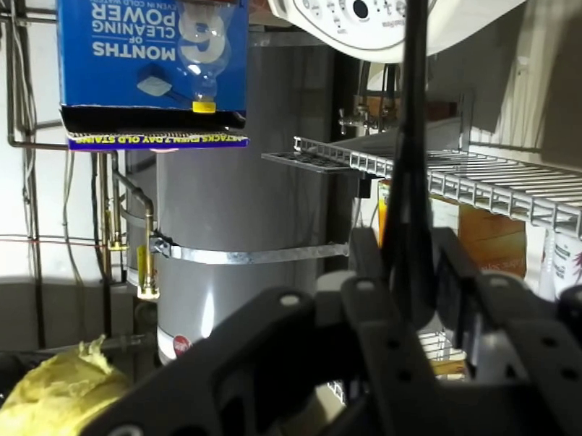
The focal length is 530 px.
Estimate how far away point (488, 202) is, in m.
0.505
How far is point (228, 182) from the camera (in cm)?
118.4
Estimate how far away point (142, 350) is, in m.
1.736
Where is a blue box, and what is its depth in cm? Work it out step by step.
Location: (134, 82)
Opposite edges: (58, 41), (246, 41)
Size in pixels = 246 − 58 = 188 px
Actual size ≈ 27.3 cm
Distance = focal length × actual size ÷ size in pixels = 530 × 27.3 ÷ 188 = 77.0 cm
